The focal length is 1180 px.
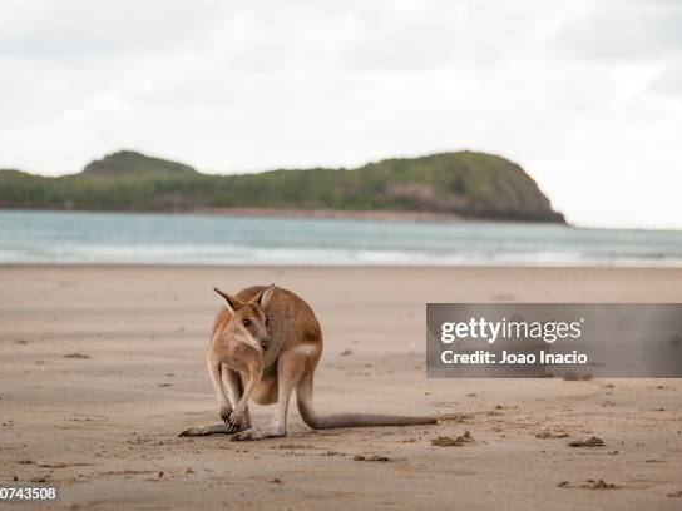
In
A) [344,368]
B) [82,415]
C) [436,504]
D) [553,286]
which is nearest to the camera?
[436,504]

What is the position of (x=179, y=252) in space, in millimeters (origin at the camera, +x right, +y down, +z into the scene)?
(-5256, -102, 38483)

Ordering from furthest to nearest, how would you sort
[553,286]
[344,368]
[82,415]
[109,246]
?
[109,246] → [553,286] → [344,368] → [82,415]

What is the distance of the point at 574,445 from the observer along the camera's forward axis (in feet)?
20.9

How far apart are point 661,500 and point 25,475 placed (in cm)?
284

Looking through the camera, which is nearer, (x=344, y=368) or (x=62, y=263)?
(x=344, y=368)

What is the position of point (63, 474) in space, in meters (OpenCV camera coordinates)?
(-1.28, 1.01, 5.45)

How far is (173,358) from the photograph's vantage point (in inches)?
425

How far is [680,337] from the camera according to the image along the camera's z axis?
1274 cm

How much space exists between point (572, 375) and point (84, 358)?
14.0ft

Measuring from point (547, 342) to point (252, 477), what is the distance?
725cm

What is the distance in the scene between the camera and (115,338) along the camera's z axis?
12323 mm

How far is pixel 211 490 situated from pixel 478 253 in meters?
41.3

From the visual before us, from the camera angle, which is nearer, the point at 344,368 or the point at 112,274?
the point at 344,368

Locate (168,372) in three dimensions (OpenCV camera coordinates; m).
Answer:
(-1.43, 0.98, 9.81)

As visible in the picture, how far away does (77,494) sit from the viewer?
4985 millimetres

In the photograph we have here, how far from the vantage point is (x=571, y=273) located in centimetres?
2832

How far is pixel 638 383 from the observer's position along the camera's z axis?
31.2 feet

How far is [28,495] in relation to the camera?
491cm

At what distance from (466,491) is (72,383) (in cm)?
458

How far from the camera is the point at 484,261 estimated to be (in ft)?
123

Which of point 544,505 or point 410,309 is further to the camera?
point 410,309

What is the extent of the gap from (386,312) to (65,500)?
38.1 feet
